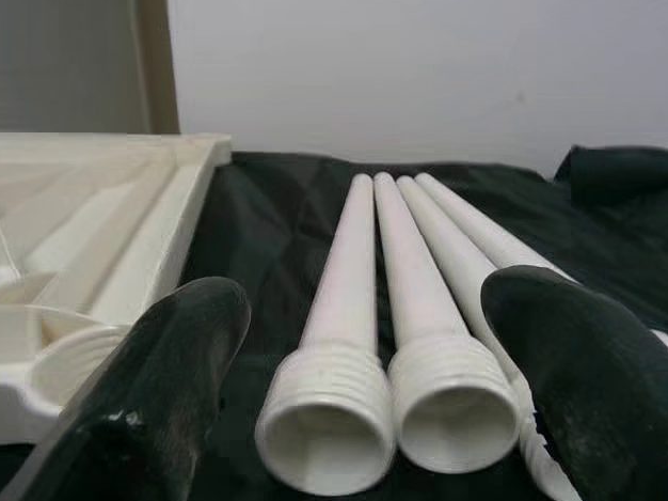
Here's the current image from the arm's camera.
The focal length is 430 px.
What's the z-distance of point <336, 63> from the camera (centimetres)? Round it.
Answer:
56 cm
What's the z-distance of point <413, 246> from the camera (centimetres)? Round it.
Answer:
24 cm
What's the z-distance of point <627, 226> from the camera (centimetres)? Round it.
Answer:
41 cm
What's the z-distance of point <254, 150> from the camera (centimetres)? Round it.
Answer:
60 cm
